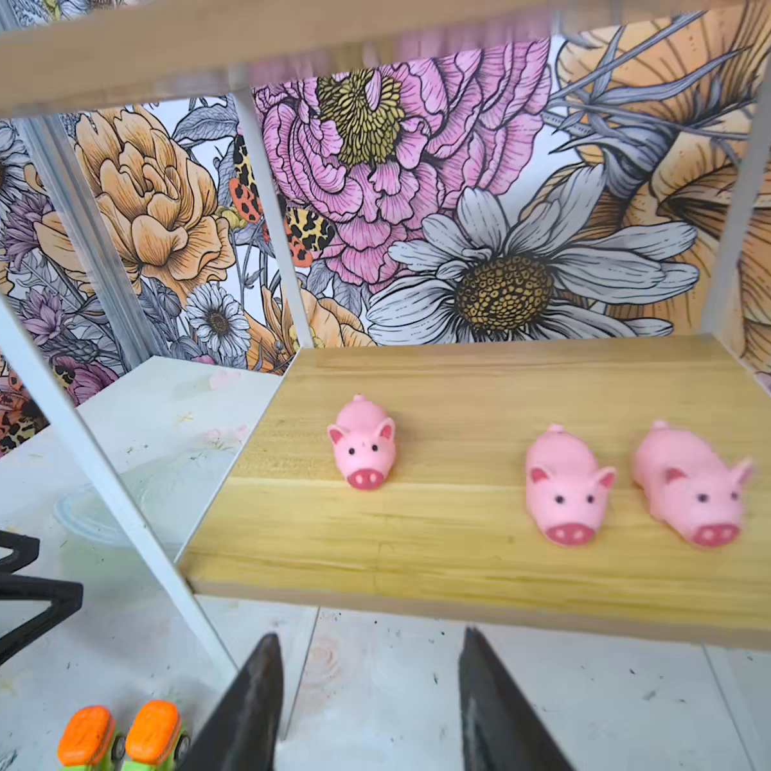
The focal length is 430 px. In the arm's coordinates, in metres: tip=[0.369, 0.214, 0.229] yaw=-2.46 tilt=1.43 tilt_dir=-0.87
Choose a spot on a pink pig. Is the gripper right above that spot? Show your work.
Pink pig: pixel (692, 488)
Going straight down, the gripper lands at: (393, 763)
Error right in the image ≈ 0.119 m
Error up in the image ≈ 0.067 m
Image right, in the arm's axes = (cos(yaw), sin(yaw)) = (cos(-2.46), sin(-2.46)) = (-0.777, -0.630)
Image up, in the arm's axes = (-sin(yaw), cos(yaw)) = (0.630, -0.777)
Move = error right × image right + error up × image up = 0.119 × (-0.777, -0.630) + 0.067 × (0.630, -0.777) = (-0.050, -0.127) m
Goal = tip + move = (0.369, 0.214) + (-0.050, -0.127) = (0.319, 0.087) m
Distance to move = √((-0.050)² + (-0.127)²) = 0.136 m
Lined up (within 0.02 m)? 0.136 ≥ 0.02, so no
